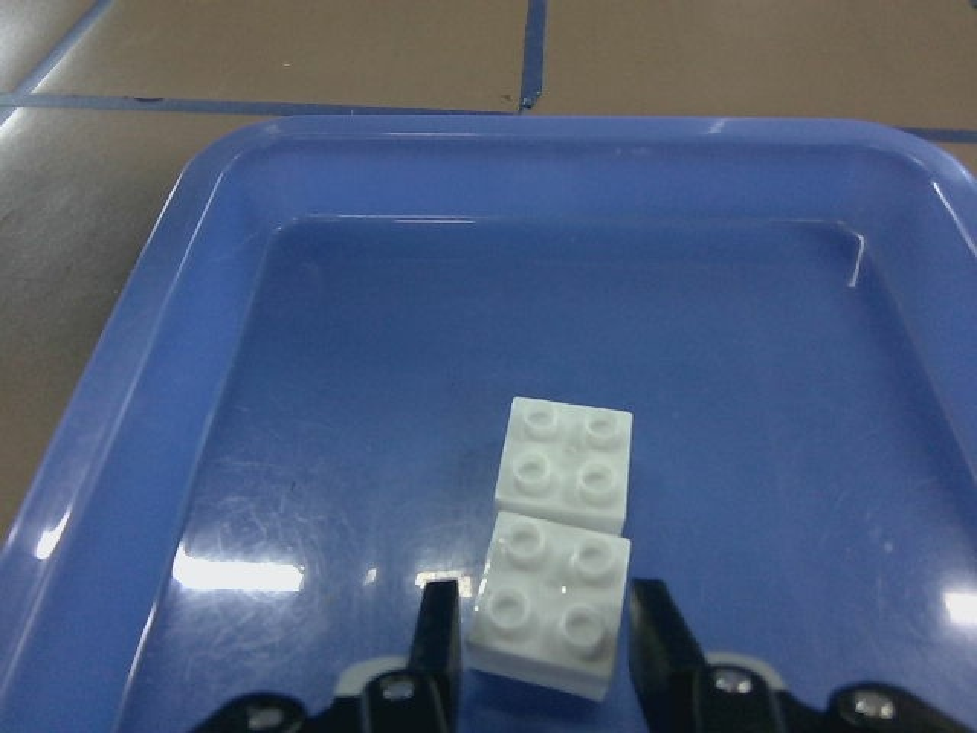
In this photo, the way the block at pixel (544, 626) must go, left or right, to reach the tray at pixel (272, 458) is left.
Considering only the image's vertical axis, the way the tray at pixel (272, 458) lies from the block at pixel (544, 626) is up.
